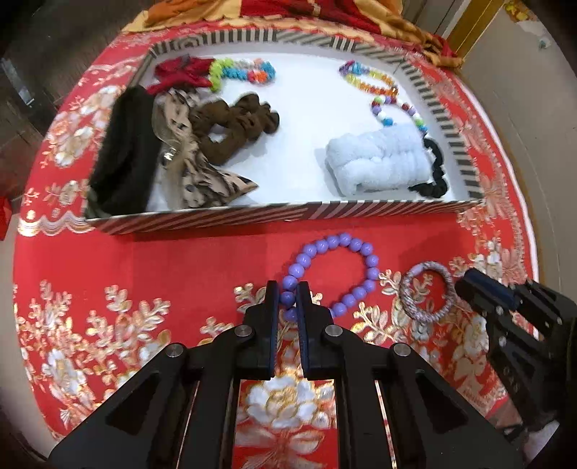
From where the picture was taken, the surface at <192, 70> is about 0.159 m away.
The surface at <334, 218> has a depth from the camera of 0.159 m.
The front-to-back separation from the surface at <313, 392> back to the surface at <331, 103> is 0.064 m.
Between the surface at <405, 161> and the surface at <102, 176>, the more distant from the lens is the surface at <405, 161>.
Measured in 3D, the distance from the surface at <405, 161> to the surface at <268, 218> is 0.107 m.
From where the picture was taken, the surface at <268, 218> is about 0.138 m away.
